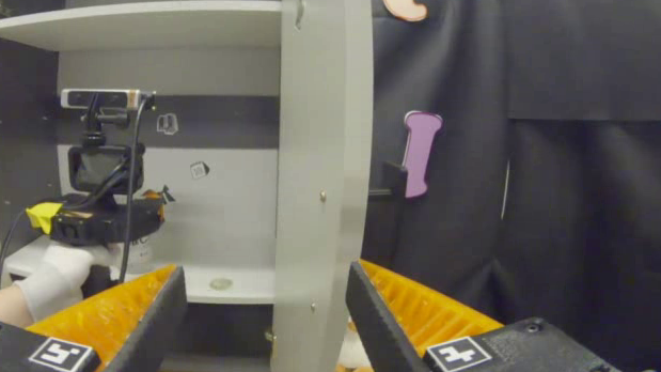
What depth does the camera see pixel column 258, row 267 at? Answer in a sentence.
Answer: Relative to the camera, pixel column 258, row 267 sits at a depth of 613 mm.
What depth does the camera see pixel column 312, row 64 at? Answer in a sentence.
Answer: Relative to the camera, pixel column 312, row 64 sits at a depth of 249 mm.
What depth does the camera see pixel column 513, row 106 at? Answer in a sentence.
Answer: Relative to the camera, pixel column 513, row 106 sits at a depth of 1063 mm.
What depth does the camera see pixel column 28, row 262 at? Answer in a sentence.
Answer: Relative to the camera, pixel column 28, row 262 sits at a depth of 411 mm.
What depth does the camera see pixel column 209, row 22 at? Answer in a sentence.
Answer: Relative to the camera, pixel column 209, row 22 sits at a depth of 411 mm.
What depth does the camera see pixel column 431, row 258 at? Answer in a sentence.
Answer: Relative to the camera, pixel column 431, row 258 sits at a depth of 1212 mm.
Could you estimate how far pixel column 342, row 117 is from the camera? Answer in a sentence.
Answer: Judging by eye, pixel column 342, row 117 is 187 mm from the camera.
